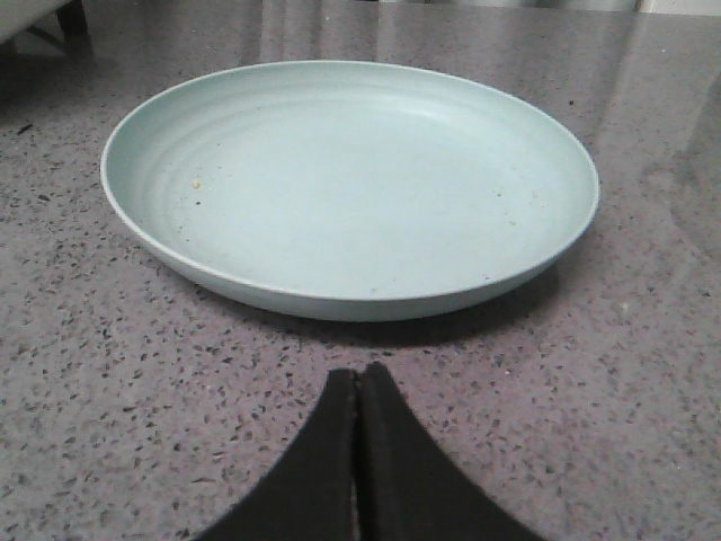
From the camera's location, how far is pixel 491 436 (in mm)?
154

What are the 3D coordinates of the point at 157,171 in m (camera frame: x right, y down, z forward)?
(-0.091, -0.038, 0.242)

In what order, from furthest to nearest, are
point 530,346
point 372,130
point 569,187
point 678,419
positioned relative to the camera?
point 372,130 > point 569,187 > point 530,346 > point 678,419

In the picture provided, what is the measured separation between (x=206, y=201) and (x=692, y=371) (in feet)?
0.63

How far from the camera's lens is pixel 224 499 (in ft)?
0.45

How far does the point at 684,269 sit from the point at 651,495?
0.357 feet

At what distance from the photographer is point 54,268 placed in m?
0.20

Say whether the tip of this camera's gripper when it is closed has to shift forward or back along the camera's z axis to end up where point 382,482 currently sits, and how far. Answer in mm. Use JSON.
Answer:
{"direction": "back", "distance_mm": 44}

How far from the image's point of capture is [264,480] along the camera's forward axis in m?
0.07

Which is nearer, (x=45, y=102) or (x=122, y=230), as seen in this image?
(x=122, y=230)

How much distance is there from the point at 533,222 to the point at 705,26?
1.403ft

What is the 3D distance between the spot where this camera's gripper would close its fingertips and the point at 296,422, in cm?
4.5

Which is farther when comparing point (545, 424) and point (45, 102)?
point (45, 102)

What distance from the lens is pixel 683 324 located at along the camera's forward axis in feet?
0.64

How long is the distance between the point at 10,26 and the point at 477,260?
0.28 m

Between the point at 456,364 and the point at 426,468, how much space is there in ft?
0.33

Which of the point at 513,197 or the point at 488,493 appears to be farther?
the point at 513,197

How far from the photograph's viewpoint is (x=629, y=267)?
21.9cm

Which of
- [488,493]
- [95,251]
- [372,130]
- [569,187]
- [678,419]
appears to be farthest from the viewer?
[372,130]

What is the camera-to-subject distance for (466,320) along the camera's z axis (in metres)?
0.19

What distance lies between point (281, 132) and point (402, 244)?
0.11 m

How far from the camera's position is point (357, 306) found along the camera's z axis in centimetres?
16.1

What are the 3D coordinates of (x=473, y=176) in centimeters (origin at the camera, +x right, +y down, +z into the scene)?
(5.2, -3.9, 26.4)

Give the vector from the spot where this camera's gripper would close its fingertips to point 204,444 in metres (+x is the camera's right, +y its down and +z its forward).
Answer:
(-0.043, 0.018, 0.031)

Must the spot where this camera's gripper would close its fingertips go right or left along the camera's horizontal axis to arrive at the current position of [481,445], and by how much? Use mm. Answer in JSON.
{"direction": "right", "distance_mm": 31}

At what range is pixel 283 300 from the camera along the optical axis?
0.16m

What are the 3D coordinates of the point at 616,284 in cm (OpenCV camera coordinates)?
(9.5, 1.0, 21.1)
